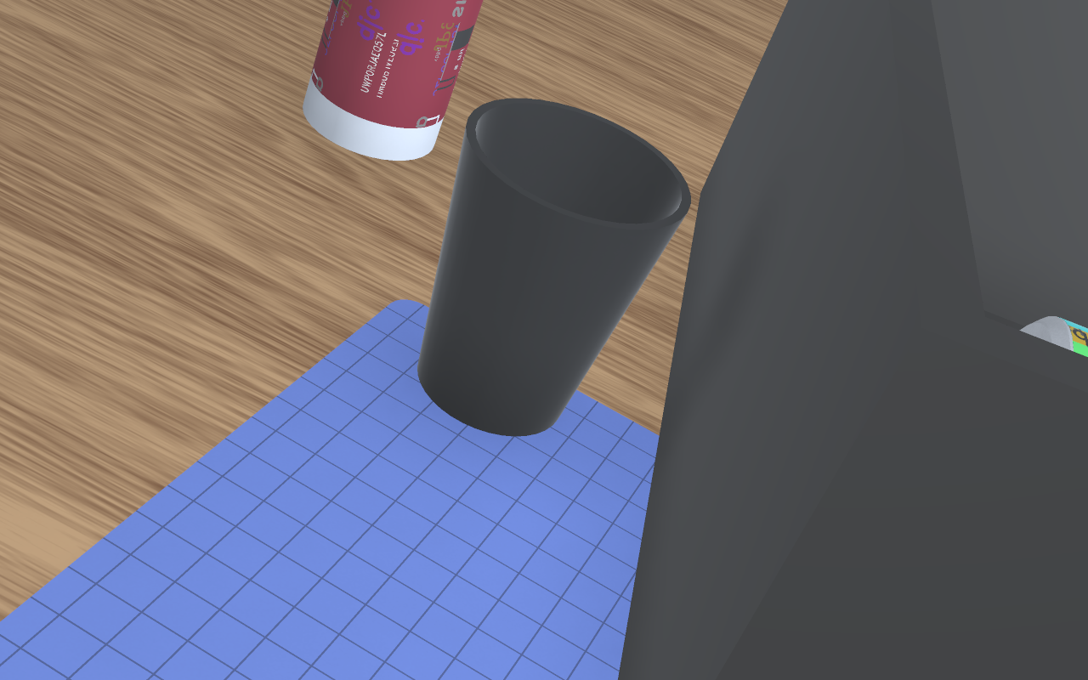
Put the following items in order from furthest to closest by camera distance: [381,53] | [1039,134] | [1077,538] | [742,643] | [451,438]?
[1039,134]
[381,53]
[451,438]
[742,643]
[1077,538]

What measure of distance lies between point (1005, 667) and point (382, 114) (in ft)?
1.19

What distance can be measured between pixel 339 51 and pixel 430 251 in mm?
89

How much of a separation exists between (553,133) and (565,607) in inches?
5.91

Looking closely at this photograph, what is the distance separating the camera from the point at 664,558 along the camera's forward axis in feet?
1.33

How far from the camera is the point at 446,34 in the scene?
567 mm

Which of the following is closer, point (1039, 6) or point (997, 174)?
point (1039, 6)

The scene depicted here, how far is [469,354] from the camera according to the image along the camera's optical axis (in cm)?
45.7

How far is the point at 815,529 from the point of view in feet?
0.90

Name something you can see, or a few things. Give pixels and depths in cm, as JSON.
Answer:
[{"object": "cup", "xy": [540, 258], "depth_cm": 42.8}]

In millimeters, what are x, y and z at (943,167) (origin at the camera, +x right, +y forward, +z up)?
(82, 311, 36)

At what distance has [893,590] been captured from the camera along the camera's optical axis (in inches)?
11.00

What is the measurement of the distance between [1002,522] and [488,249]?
7.95 inches

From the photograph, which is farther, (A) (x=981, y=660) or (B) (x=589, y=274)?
(B) (x=589, y=274)

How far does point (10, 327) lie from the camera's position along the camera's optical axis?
1.440 feet

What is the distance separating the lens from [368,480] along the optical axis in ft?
1.43

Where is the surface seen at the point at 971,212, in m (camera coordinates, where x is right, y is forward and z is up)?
(0.179, 0.632, 0.054)

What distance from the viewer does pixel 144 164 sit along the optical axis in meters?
0.53
